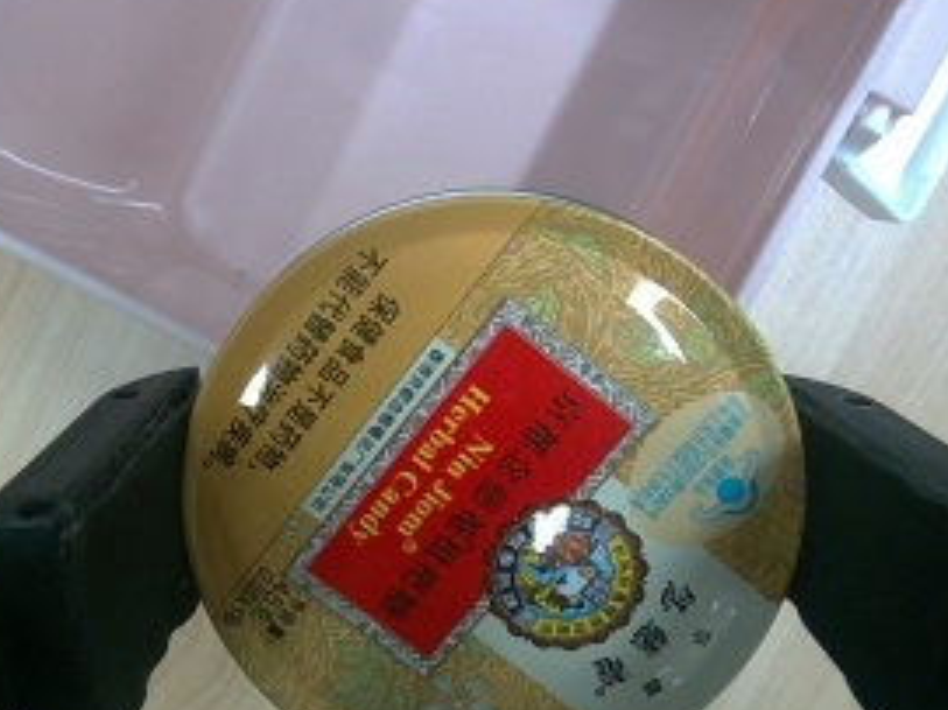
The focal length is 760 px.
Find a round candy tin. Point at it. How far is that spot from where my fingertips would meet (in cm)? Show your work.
Where the fingertips would meet: at (474, 446), depth ≈ 11.4 cm
Round candy tin: at (494, 442), depth ≈ 8.1 cm
Ahead = object depth - fingertip depth = 8.1 - 11.4 = -3.3 cm
Right of the fingertips ≈ 0.0 cm
Down from the fingertips ≈ -0.3 cm
Total distance = √(ahead² + right² + down²) = √((-3.3)² + 0.0² + (-0.3)²) = 3.3 cm
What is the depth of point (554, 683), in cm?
8.6
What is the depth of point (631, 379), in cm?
8.0
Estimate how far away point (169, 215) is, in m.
0.249
